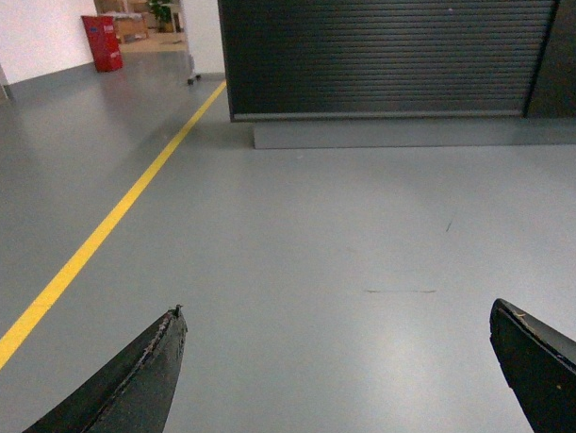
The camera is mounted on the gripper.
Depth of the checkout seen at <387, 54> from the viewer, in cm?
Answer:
About 156.2 cm
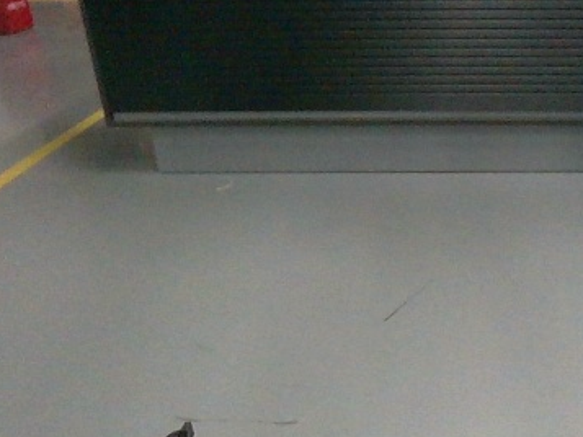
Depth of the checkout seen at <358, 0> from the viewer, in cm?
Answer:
About 162.1 cm
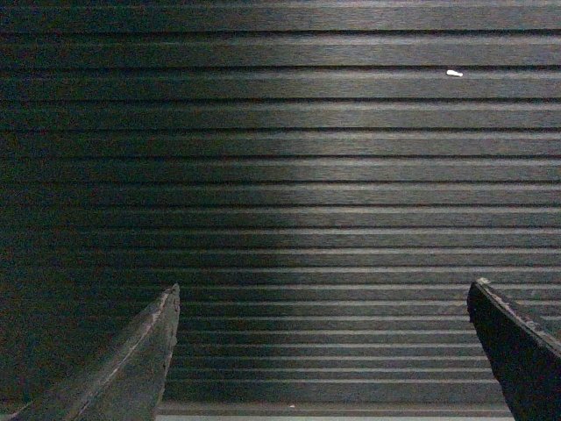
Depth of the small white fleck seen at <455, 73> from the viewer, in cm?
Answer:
About 24.8 cm
